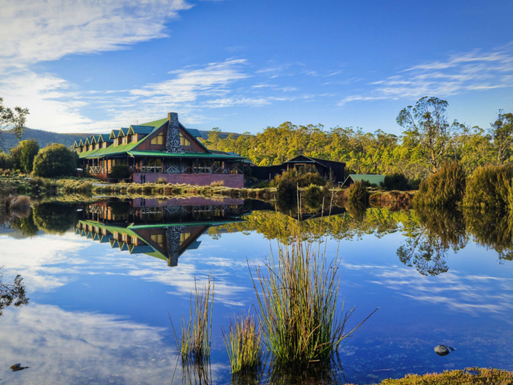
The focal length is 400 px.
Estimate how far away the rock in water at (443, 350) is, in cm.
386.5
